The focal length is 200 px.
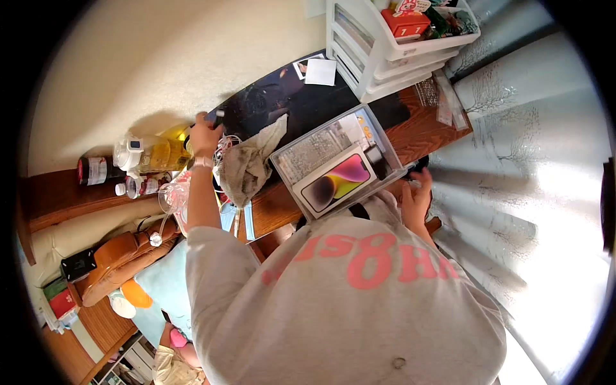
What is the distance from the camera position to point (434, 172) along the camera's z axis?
44.13 inches

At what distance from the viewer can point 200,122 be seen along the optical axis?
0.36 m

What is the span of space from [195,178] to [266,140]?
21.0 cm

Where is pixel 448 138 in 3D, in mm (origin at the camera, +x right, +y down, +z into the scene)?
(396, -202, 470)

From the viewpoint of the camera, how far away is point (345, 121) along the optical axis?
42.7cm

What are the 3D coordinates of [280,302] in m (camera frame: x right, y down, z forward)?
(-0.043, 0.112, 0.206)

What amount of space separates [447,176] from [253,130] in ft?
3.49

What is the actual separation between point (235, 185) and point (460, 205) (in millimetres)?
1125

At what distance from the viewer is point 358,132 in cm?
43.6

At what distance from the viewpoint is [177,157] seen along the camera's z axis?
1.471 feet

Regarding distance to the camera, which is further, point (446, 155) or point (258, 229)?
point (446, 155)

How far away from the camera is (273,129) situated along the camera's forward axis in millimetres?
472

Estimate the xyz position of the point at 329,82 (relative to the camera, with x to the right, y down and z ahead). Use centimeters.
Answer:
(3.0, -32.5, 44.4)

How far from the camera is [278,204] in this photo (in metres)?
0.52

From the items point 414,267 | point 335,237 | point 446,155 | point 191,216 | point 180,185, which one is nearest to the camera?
point 414,267

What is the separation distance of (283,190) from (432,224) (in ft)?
3.96

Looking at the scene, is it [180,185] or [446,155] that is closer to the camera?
[180,185]

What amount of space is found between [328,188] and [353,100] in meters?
0.26

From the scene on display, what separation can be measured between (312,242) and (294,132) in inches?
12.56

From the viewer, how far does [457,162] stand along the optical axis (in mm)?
791

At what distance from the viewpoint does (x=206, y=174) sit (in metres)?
0.37

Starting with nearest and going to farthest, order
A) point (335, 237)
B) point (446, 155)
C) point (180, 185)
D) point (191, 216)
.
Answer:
1. point (335, 237)
2. point (191, 216)
3. point (180, 185)
4. point (446, 155)
